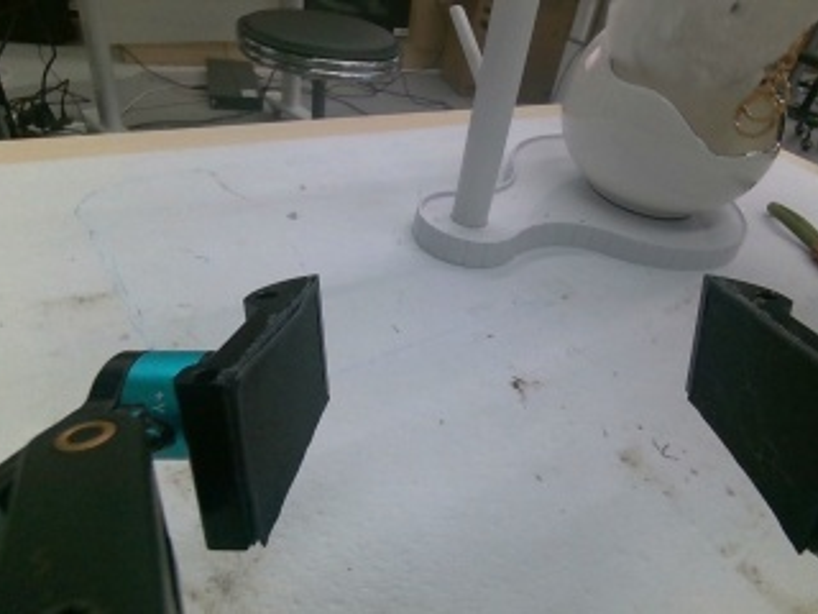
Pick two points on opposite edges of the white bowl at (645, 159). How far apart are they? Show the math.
Actual span ≈ 12.1 cm
Edges: (565, 90), (733, 198)
Span in pixels = √((733 - 565)² + (198 - 90)²) = 200 px
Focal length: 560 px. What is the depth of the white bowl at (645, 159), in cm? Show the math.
Depth = focal length × actual span / span in pixels = 560 × 12.1 / 200 = 33.9 cm
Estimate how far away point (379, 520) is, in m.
0.171
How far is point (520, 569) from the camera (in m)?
0.167
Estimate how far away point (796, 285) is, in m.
0.355
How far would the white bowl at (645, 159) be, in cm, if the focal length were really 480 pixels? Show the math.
Depth = focal length × actual span / span in pixels = 480 × 12.1 / 200 = 29.0 cm
